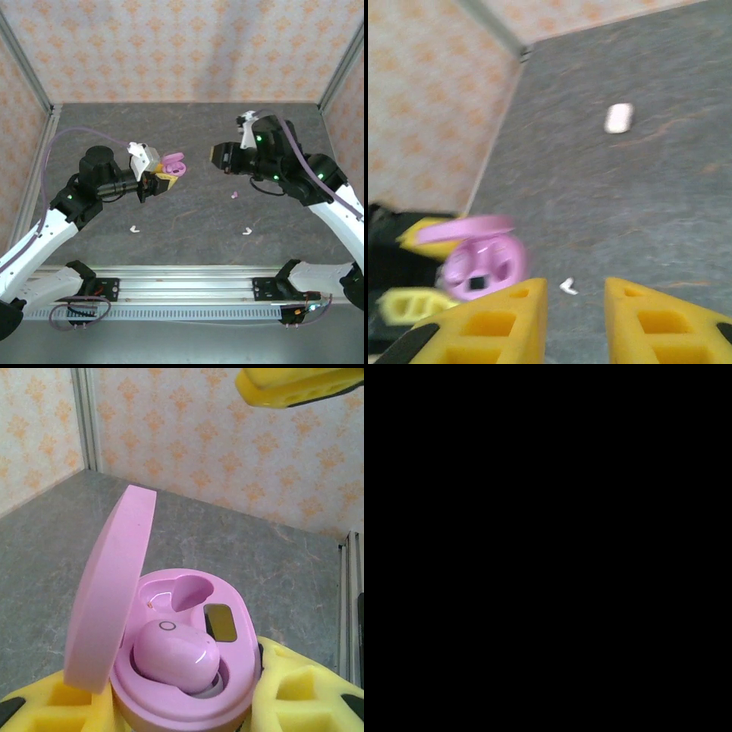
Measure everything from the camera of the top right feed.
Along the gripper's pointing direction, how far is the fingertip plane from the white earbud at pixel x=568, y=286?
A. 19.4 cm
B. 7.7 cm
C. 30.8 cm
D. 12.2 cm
C.
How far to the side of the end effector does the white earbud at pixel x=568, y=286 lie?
1.2 cm to the left
